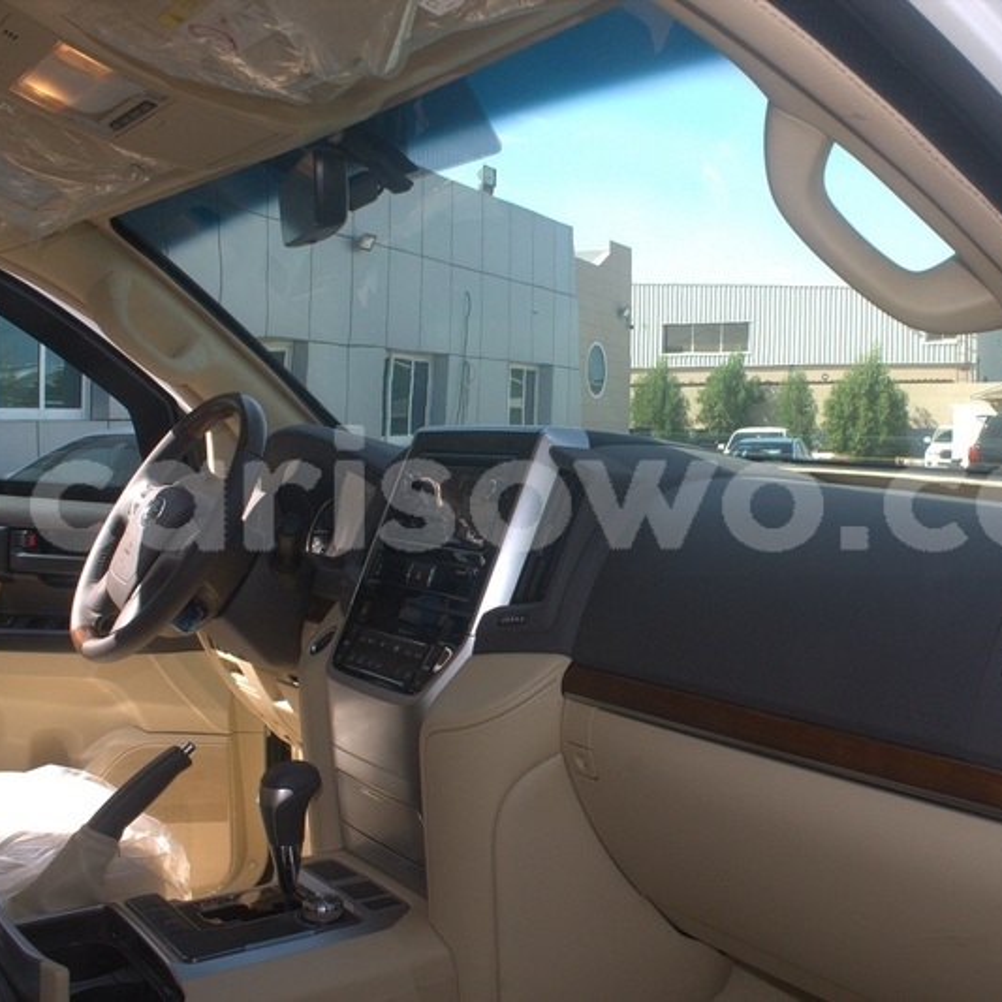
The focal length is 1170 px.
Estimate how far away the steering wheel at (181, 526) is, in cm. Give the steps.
Edge pixels: (250, 396), (101, 661)
Actual size ≈ 39.3 cm
Size in the image = sqrt((250 - 101)^2 + (661 - 396)^2) = 304 px
Distance = focal length * actual size / size in the image = 1170 * 39.3 / 304 = 151.3 cm
